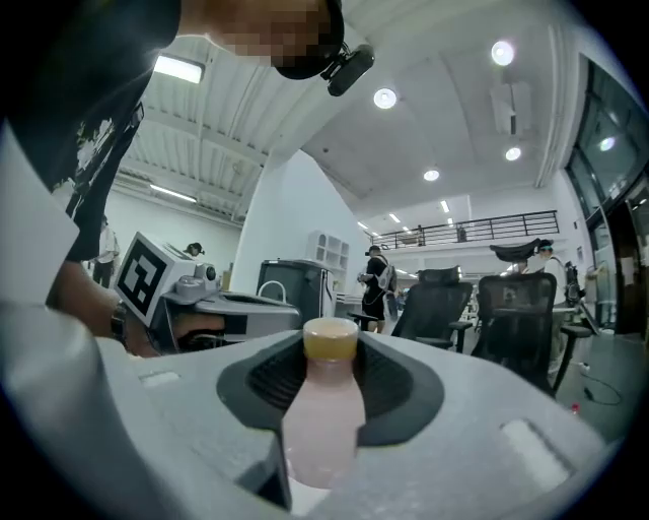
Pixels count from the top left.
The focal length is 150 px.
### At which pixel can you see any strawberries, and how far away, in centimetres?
The camera can't see the strawberries from here.

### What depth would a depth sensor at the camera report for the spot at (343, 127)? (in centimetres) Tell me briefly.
Maybe 380 cm.

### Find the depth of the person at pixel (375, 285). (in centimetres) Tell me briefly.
Approximately 217 cm.

